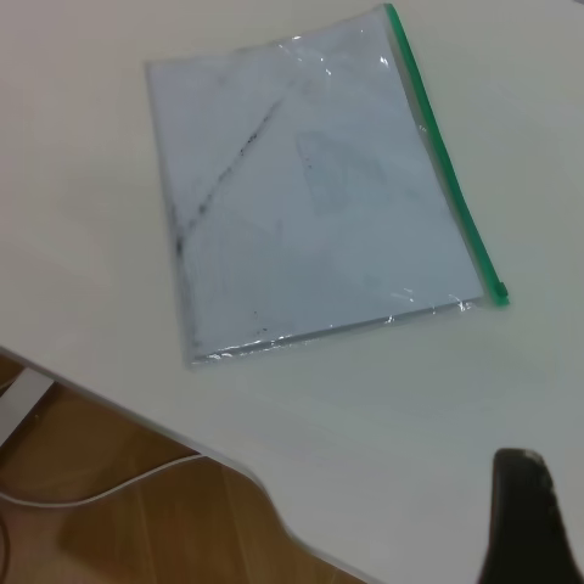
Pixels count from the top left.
Operator: Quick check: width of the bag, in cm?
Robot: 23.7 centimeters
